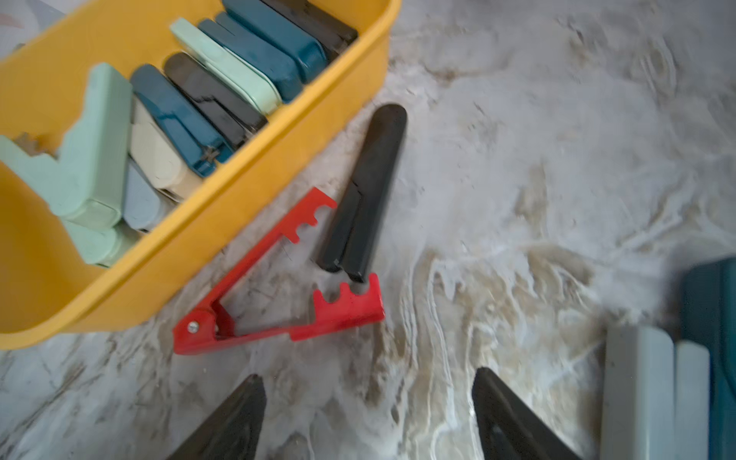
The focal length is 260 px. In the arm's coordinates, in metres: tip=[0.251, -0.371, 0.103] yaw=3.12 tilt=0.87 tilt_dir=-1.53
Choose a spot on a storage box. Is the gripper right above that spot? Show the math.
Storage box: at (59, 294)
Spot straight below the gripper: (374, 371)
Offset right in the picture ~ -0.229 m
Offset up in the picture ~ 0.049 m
Picture right, in the arm's axes = (cos(yaw), sin(yaw)) = (cos(3.12), sin(3.12)) = (-1.000, 0.022)
Picture up, in the arm's axes = (-sin(yaw), cos(yaw)) = (-0.022, -1.000)
Move = offset right * picture right + offset up * picture up = -0.229 * (-1.000, 0.022) + 0.049 * (-0.022, -1.000) = (0.228, -0.054) m
Target = tip + move = (0.251, -0.371) + (0.228, -0.054) = (0.479, -0.425) m
Distance to move = sqrt(0.228**2 + (-0.054)**2) = 0.234 m
Lined up (within 0.02 m)? 0.234 >= 0.02, so no
